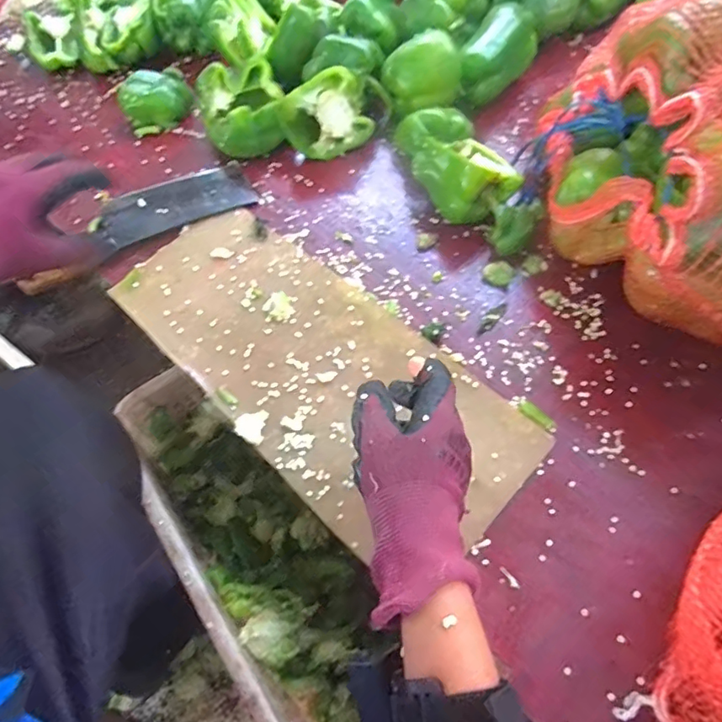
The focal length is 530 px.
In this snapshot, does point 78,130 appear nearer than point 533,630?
No

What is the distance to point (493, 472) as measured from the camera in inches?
17.49

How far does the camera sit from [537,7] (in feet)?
2.079

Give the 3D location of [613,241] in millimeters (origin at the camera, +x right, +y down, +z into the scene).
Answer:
(238, -113, 502)

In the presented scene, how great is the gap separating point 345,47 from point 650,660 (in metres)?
0.637

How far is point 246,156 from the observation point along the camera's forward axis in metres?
0.620

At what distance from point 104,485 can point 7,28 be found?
0.664m

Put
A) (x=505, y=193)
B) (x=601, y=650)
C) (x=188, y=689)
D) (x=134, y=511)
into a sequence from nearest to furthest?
(x=601, y=650), (x=134, y=511), (x=505, y=193), (x=188, y=689)

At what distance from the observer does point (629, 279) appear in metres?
0.483

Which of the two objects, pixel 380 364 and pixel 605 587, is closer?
pixel 605 587

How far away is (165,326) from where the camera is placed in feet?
1.723

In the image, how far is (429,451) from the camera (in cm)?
31.8

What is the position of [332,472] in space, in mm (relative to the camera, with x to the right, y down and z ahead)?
(-24, 94, 450)

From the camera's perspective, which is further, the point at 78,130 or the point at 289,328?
the point at 78,130

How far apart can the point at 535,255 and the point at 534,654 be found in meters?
0.364

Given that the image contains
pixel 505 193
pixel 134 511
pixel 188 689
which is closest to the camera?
pixel 134 511

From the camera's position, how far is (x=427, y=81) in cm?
59.1

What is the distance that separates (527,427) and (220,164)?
451 mm

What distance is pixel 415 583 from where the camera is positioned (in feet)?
0.909

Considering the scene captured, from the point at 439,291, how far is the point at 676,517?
0.927 feet

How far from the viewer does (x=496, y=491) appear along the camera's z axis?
43.7 cm

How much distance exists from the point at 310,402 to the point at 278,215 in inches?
9.06

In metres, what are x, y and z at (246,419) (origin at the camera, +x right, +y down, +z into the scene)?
(-0.100, 0.051, 0.468)
